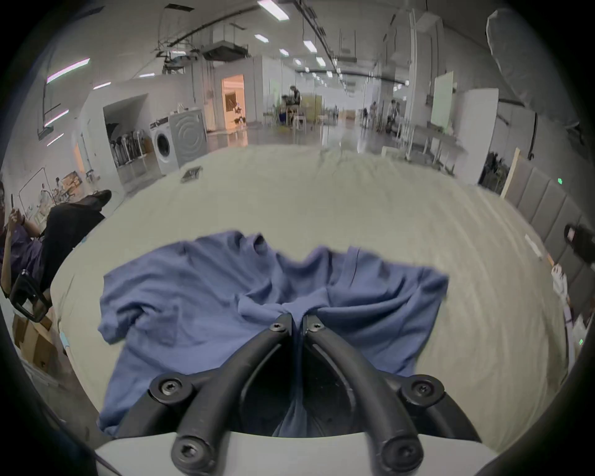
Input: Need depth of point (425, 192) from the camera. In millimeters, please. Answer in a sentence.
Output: Looking through the camera, point (425, 192) is about 488 mm away.
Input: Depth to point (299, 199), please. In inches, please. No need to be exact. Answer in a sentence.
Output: Point (299, 199) sits 16 in from the camera.
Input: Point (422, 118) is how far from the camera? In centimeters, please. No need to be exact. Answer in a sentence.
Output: The distance from the camera to point (422, 118) is 359 cm.
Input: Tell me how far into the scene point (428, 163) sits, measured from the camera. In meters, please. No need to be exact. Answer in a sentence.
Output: The z-distance from the camera to point (428, 163) is 2.83 m.
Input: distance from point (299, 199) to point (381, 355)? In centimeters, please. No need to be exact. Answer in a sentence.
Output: The straight-line distance between point (299, 199) and point (381, 355) is 35 cm.
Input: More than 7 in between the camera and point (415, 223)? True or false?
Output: True.
